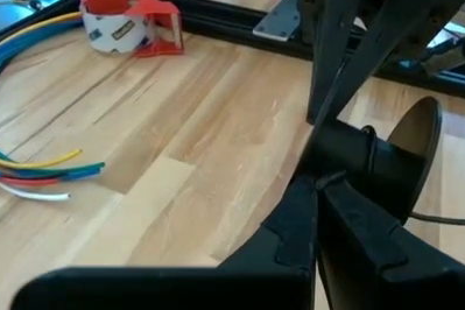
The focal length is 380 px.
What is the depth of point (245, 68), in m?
0.491
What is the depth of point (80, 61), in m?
0.481
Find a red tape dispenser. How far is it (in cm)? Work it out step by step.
Position in the image: (133, 22)
Edge pixels: (83, 22), (180, 22)
Span in pixels = 180 − 83 = 97 px
Real span ≈ 12.2 cm
Distance = focal length × real span / span in pixels = 380 × 12.2 / 97 = 47.8 cm
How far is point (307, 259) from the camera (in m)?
0.061
